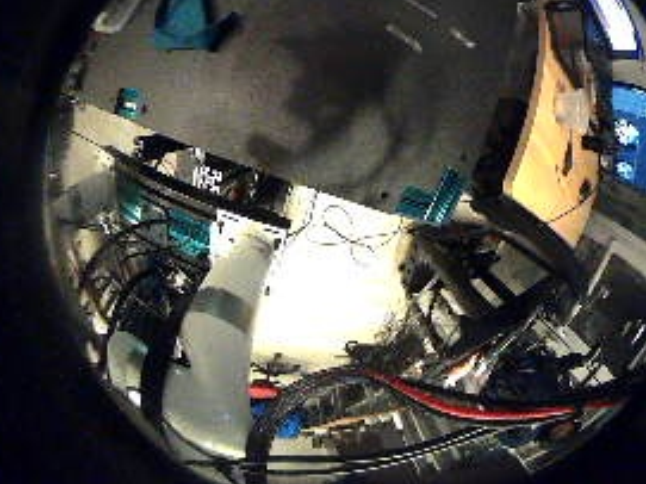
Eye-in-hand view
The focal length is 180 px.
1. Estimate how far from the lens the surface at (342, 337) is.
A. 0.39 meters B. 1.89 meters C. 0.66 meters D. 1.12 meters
B
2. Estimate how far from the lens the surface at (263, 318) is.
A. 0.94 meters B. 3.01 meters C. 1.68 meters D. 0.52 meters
C
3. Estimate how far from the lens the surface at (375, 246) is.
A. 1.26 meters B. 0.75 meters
A
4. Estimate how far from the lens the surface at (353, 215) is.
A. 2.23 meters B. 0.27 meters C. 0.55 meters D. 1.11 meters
D
